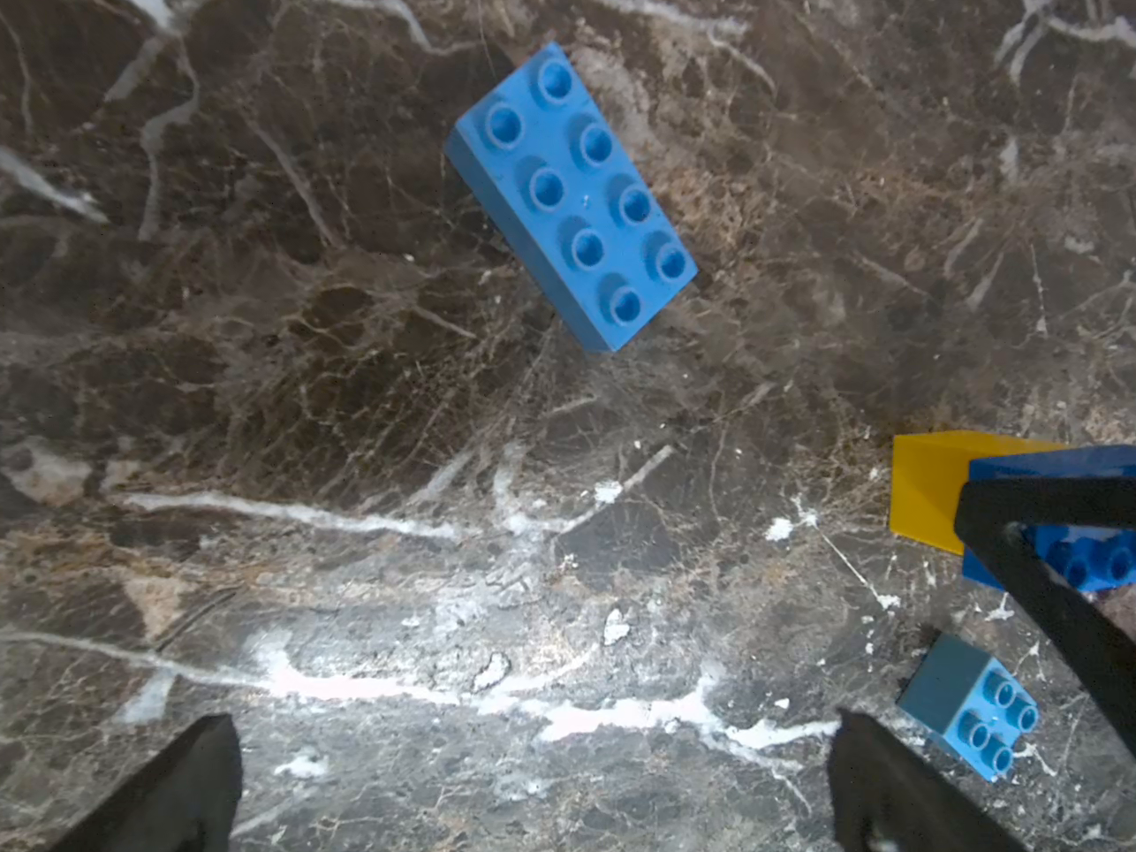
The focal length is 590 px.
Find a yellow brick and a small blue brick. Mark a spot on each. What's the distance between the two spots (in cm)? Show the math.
Yellow brick: pixel (931, 456), depth ~ 19.1 cm
Small blue brick: pixel (966, 699), depth ~ 20.2 cm
Offset in the image plane ~ 8.1 cm
Depth offset = 20.2 - 19.1 = 1.1 cm
Distance = sqrt(offset in the image plane**2 + depth offset**2) = sqrt(8.1**2 + 1.1**2) = 8.2 cm
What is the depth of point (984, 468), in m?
0.162
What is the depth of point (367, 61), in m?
0.145
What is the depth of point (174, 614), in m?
0.144
